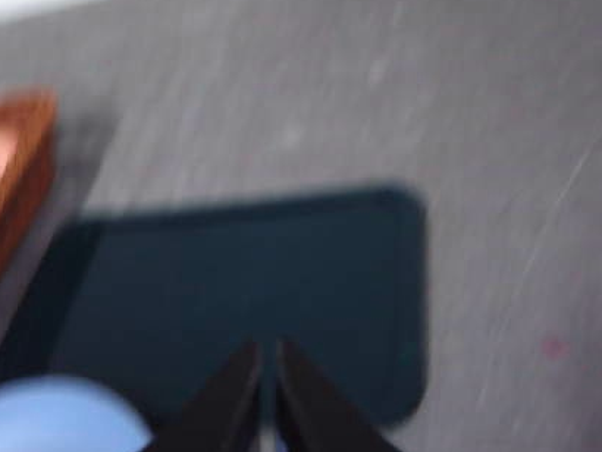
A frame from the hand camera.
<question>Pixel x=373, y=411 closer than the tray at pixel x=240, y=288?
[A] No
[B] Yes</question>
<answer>B</answer>
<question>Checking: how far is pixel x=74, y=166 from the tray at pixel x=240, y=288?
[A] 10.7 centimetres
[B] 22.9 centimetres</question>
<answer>B</answer>
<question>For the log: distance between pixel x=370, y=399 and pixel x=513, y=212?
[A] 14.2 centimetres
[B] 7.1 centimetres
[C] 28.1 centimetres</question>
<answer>A</answer>
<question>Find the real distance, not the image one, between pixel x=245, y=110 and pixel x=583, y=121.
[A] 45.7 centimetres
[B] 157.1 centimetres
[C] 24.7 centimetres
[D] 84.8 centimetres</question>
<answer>C</answer>
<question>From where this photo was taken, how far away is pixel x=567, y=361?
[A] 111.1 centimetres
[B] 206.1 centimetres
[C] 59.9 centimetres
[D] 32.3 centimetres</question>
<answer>D</answer>
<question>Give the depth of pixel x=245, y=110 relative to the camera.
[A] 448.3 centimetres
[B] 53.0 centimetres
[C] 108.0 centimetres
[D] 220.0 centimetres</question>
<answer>B</answer>
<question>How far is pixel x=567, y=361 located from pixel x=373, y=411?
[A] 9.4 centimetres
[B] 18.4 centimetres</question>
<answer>A</answer>
